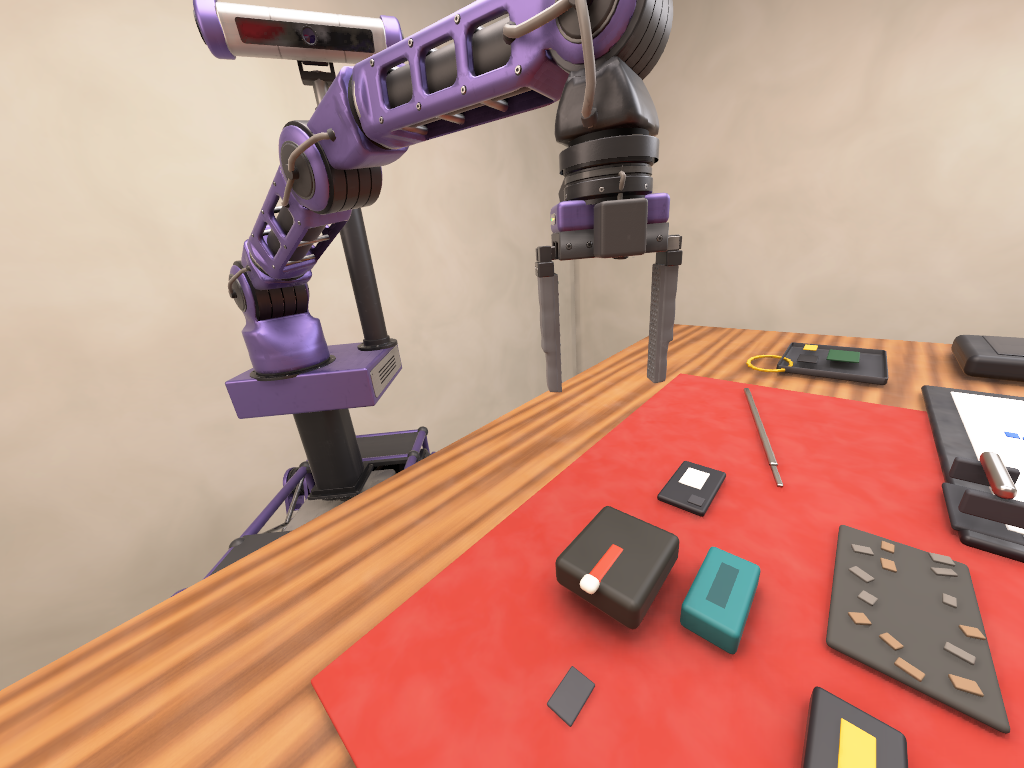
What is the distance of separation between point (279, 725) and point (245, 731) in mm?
27

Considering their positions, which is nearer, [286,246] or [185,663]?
[185,663]

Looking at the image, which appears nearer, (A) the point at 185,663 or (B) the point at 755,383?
(A) the point at 185,663

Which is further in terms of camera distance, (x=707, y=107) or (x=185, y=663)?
(x=707, y=107)

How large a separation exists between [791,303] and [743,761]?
225.1cm

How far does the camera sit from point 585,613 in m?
0.370

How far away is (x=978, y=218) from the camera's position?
57.54 inches

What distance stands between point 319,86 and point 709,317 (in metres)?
2.209

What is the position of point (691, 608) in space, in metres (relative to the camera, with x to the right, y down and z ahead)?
(0.165, 0.207, 0.337)

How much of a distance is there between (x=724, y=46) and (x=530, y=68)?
92.84 inches

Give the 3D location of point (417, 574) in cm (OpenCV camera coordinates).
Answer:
(-11.4, 22.9, 44.1)

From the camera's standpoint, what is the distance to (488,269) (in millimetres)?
2119

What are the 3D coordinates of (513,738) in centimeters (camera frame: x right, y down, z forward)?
(0.1, 27.2, 28.1)

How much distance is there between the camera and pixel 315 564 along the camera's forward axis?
1.540 feet

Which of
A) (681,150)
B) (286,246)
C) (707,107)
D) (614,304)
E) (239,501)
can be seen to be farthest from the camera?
(614,304)

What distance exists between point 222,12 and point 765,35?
223.8 cm

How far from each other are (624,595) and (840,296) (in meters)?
2.210

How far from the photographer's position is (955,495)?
458mm

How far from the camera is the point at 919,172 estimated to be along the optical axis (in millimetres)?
1523

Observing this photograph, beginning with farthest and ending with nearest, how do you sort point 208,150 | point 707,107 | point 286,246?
point 707,107
point 208,150
point 286,246

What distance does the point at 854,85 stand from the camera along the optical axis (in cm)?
156.6

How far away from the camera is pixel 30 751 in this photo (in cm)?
30.6

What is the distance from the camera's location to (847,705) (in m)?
0.267
